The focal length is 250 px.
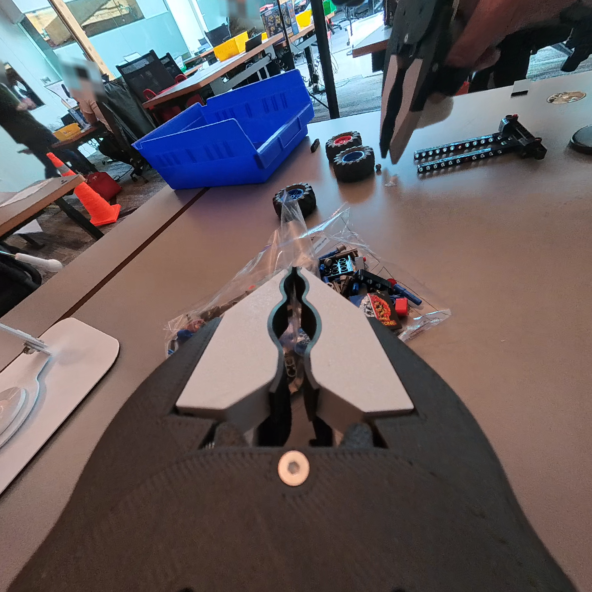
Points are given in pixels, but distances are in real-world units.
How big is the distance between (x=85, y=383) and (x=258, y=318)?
0.864 ft

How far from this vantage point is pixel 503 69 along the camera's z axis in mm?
1239

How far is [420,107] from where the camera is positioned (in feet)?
0.866

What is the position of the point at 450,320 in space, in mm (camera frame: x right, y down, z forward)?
(113, 18, 181)

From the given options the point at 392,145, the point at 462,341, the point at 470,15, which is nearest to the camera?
the point at 462,341

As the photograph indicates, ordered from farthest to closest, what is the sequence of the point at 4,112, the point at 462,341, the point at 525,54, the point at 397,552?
1. the point at 4,112
2. the point at 525,54
3. the point at 462,341
4. the point at 397,552

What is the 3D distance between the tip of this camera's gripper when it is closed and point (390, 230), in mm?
156

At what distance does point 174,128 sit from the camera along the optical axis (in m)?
0.548

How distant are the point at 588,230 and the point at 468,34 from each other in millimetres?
205

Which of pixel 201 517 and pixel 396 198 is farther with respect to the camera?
pixel 396 198

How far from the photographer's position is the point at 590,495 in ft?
0.365

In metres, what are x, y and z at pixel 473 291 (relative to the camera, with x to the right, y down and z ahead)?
(0.136, -0.003, 0.190)

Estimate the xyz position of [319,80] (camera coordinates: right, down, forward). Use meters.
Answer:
(0.319, -2.945, 3.401)

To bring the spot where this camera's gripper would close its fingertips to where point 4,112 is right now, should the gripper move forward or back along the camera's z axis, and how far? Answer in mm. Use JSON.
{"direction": "forward", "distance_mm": 2179}

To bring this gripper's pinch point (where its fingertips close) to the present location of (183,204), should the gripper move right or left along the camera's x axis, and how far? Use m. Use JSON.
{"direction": "left", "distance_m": 0.220}

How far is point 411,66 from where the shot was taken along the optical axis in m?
0.254

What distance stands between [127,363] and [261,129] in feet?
1.775

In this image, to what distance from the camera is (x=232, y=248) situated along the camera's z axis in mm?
331

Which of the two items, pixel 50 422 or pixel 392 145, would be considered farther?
pixel 392 145

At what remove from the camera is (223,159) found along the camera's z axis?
418mm

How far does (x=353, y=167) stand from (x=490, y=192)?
0.157 m

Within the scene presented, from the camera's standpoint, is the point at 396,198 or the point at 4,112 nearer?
the point at 396,198

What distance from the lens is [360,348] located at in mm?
82

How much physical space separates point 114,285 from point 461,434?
43.7 centimetres

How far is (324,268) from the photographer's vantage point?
0.747 feet

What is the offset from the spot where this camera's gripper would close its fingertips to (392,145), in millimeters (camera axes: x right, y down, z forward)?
(118, -170, 153)

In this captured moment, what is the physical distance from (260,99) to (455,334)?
575 mm
